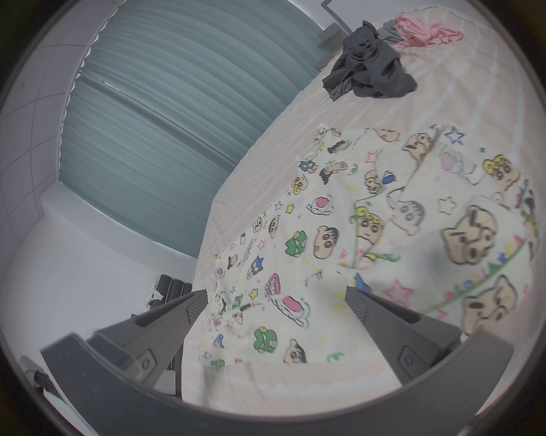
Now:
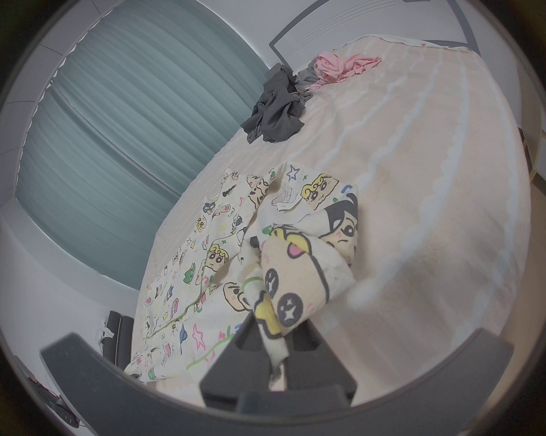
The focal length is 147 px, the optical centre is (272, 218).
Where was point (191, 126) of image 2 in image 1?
[245, 91]
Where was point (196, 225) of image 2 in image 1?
[292, 186]
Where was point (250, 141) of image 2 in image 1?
[334, 98]
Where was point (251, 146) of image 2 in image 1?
[339, 102]
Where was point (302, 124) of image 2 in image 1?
[416, 83]
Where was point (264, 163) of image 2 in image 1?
[382, 119]
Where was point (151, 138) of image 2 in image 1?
[203, 106]
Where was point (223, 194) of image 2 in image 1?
[329, 150]
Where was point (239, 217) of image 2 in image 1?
[388, 174]
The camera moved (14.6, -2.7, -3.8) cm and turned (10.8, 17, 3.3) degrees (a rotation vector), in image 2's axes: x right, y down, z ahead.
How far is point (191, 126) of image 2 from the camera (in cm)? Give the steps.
Same point in image 1: (245, 91)
Lens distortion: too large to triangulate
Depth ≈ 116.0 cm
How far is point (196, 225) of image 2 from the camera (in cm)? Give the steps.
Same point in image 1: (292, 186)
Lens distortion: too large to triangulate
Depth ≈ 36.2 cm
